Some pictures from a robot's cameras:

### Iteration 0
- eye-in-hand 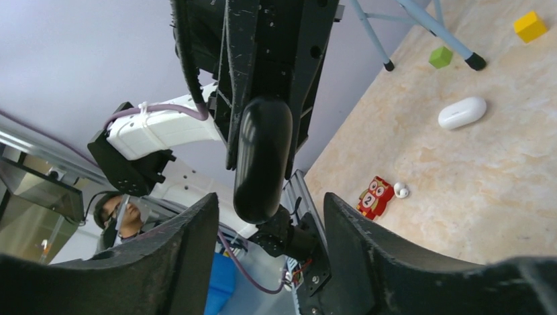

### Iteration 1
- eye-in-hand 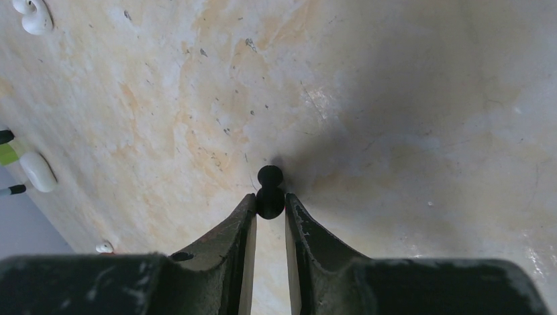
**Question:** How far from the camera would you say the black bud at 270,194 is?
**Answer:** about 14.3 cm

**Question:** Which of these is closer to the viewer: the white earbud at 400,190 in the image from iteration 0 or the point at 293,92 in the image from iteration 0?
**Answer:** the point at 293,92 in the image from iteration 0

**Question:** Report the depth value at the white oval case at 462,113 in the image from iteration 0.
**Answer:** about 41.1 cm

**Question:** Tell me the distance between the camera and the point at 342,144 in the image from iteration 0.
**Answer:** about 72.1 cm

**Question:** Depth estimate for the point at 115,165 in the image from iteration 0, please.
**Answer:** about 42.2 cm

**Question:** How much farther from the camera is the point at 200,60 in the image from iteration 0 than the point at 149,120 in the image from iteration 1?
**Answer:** 11.0 cm

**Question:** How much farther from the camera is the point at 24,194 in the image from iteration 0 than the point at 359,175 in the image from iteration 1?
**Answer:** 65.6 cm

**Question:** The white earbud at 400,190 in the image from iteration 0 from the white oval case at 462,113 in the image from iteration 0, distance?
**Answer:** about 14.5 cm

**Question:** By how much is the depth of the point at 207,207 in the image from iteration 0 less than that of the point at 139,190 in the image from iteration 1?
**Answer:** 15.0 cm

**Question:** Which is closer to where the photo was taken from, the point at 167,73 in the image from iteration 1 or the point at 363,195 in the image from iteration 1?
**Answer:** the point at 363,195 in the image from iteration 1

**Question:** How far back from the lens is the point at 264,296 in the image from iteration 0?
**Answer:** about 68.6 cm

